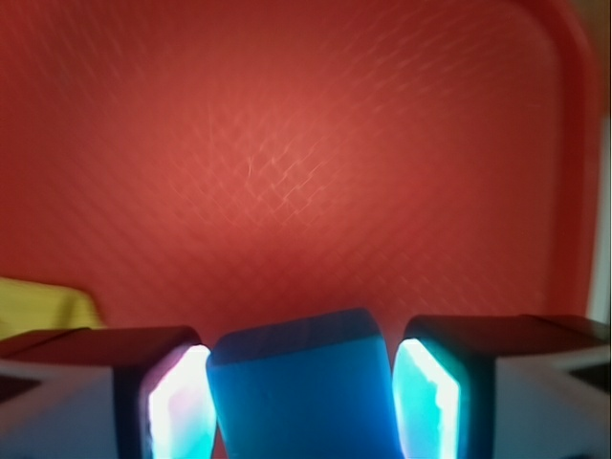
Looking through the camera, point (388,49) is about 0.144 metres away.
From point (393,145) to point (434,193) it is 0.031 metres.
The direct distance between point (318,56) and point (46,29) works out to 0.125 metres.
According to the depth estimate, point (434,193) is 0.152 metres from the camera.
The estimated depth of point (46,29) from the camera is 0.128 metres.
